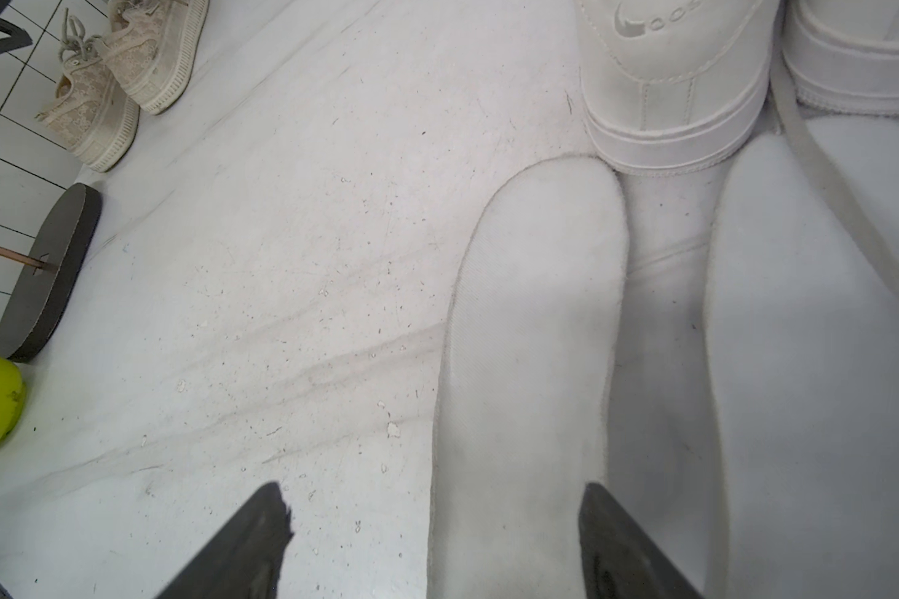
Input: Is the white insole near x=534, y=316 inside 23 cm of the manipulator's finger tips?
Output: yes
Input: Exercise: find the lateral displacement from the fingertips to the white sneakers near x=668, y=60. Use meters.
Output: It's 0.079 m to the right.
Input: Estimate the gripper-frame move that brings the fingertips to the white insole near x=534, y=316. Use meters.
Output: It's 0.049 m to the right, 0.022 m down and 0.110 m forward in the gripper's frame.
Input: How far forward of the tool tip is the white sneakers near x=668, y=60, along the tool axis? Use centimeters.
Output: The white sneakers near x=668, y=60: 9.3 cm.
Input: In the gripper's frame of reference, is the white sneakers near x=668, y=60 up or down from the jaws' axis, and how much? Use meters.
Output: Shift 0.084 m up.
